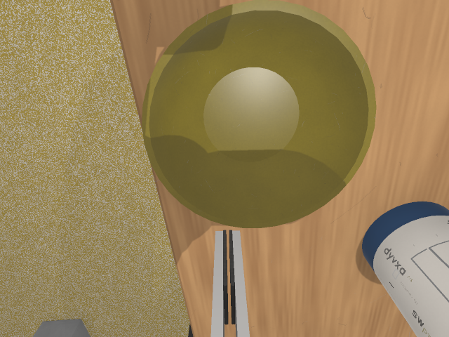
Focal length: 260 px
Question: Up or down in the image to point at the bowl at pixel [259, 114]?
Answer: Up.

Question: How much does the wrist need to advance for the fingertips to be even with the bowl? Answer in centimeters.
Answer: 5 centimeters.

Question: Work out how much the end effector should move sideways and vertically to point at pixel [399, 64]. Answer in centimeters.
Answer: Right: 9 centimeters; up: 7 centimeters.

